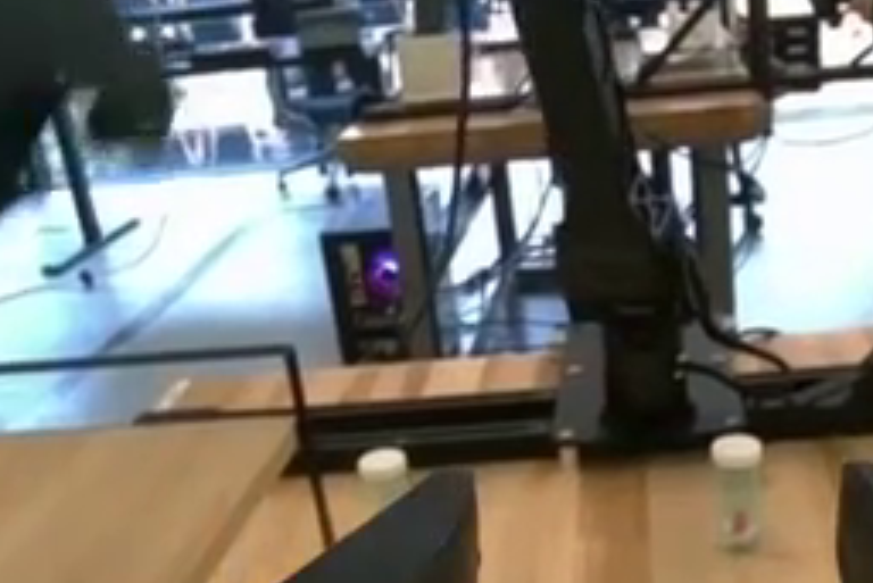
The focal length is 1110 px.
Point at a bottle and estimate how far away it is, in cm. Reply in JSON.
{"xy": [734, 451], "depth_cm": 60.8}
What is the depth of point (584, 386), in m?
0.79
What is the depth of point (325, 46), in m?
3.84
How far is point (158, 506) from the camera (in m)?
0.42
